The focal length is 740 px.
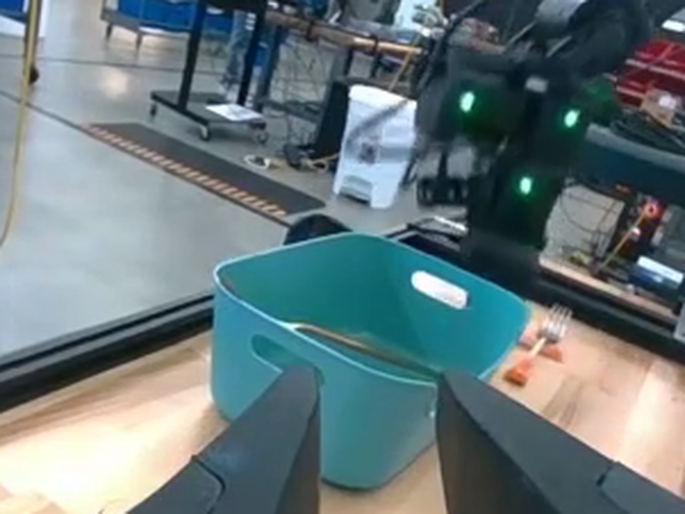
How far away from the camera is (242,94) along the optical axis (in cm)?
527.1

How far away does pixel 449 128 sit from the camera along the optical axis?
57.1 centimetres

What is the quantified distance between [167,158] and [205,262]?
149.7cm

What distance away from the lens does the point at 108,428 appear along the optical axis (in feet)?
1.25

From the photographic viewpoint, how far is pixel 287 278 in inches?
19.33

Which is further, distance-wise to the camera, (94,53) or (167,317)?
(94,53)

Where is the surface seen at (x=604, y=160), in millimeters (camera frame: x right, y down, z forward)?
(403, -149, 1158)

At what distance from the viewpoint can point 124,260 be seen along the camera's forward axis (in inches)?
112.02

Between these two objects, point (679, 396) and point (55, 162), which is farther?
point (55, 162)

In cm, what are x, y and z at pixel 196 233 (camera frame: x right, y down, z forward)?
(-66.4, -10.7, 332.2)

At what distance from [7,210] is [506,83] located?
2.85 m

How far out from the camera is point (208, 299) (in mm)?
532

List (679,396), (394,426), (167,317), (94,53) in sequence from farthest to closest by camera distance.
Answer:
(94,53) > (679,396) > (167,317) > (394,426)

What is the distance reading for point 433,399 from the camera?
14.57 inches

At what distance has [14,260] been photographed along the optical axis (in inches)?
101.55

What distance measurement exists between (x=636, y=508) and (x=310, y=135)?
5.27m

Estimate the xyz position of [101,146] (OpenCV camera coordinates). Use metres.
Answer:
(-1.381, -0.628, 4.161)

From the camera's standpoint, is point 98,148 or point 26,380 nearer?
point 26,380

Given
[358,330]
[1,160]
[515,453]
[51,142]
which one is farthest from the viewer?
[51,142]

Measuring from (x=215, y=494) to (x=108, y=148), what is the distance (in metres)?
4.35

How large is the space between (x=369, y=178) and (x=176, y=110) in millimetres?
1542

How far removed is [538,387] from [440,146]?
20.2 centimetres

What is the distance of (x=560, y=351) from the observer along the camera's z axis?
0.65 m
